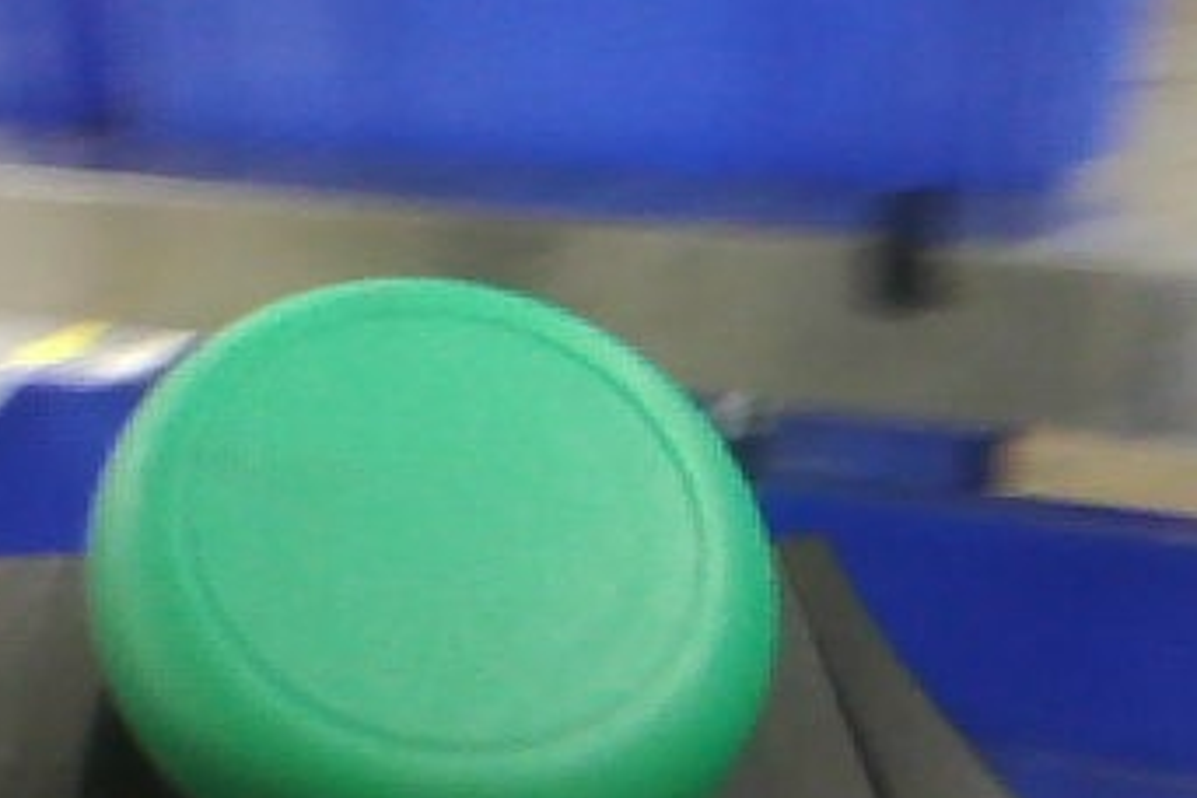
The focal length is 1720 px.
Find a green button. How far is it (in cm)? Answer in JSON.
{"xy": [439, 600], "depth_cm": 9.0}
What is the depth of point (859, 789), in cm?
9.1
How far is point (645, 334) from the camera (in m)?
0.527
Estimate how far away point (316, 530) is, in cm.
9.2
